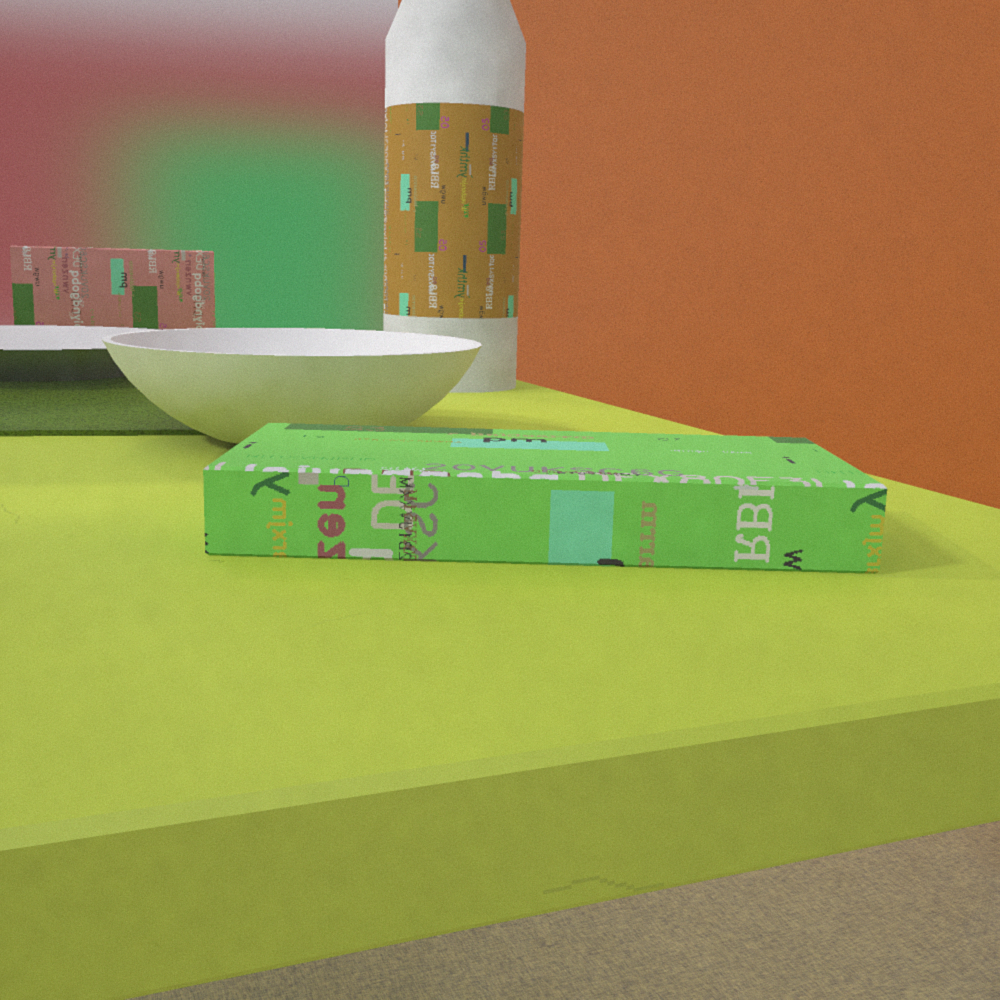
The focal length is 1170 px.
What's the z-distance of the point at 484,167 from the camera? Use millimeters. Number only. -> 615
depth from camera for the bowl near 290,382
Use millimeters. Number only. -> 391
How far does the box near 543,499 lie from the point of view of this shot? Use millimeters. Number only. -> 280
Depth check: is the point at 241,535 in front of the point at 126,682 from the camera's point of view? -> nope
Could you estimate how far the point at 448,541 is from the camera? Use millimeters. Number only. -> 282
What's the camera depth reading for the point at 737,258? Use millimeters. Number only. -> 3925
